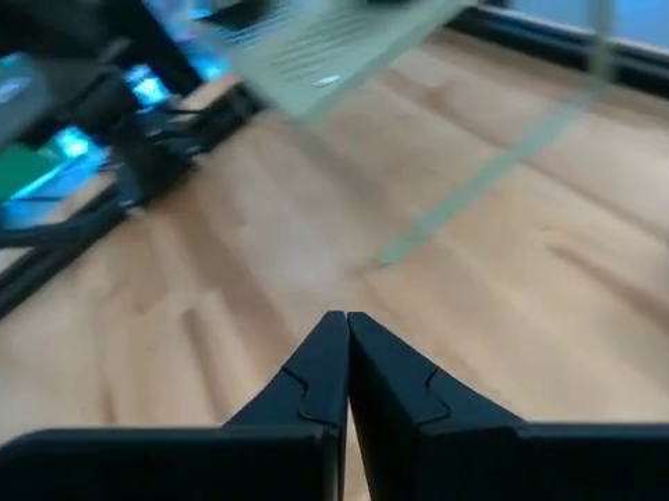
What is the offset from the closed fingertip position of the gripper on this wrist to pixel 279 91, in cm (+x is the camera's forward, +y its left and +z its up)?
(16.2, 3.8, 11.5)

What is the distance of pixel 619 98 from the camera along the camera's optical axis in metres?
0.351

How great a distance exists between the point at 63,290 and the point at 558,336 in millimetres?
539

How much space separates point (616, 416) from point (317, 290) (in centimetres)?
21.3

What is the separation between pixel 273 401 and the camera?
2.49 inches

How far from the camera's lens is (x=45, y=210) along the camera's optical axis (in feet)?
2.235

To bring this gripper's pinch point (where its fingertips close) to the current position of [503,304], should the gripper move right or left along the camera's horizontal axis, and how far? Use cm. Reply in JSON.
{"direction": "right", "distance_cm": 10.5}

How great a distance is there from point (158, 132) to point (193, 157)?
0.173 ft

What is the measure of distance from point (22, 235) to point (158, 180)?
0.177 m

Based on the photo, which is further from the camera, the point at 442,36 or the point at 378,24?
the point at 442,36

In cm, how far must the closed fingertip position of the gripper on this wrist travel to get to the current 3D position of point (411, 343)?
21.0

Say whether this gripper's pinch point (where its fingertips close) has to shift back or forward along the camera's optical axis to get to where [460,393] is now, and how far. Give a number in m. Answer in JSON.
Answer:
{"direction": "back", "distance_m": 0.042}

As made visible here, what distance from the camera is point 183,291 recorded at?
1.447ft

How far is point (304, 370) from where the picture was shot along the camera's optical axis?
73 millimetres

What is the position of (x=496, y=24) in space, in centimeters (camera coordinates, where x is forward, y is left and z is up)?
(44.6, -15.6, 21.9)

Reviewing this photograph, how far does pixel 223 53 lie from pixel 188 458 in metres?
0.355

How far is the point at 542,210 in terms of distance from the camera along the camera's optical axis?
32.4 cm

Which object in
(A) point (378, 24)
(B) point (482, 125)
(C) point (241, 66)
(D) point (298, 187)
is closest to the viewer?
(A) point (378, 24)

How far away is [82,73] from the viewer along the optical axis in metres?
0.475

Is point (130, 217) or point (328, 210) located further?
point (130, 217)

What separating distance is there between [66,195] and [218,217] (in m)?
0.358

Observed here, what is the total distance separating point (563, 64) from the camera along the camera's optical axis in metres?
0.394

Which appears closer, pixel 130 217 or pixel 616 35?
pixel 616 35

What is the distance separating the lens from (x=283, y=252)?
0.412m

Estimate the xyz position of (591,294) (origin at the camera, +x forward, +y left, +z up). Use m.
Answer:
(0.279, -0.154, -0.027)

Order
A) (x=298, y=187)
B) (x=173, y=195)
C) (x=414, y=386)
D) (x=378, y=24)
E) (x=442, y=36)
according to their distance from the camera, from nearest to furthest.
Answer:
(x=414, y=386)
(x=378, y=24)
(x=298, y=187)
(x=442, y=36)
(x=173, y=195)

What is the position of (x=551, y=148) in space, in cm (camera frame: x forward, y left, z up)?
(35.1, -16.3, 7.7)
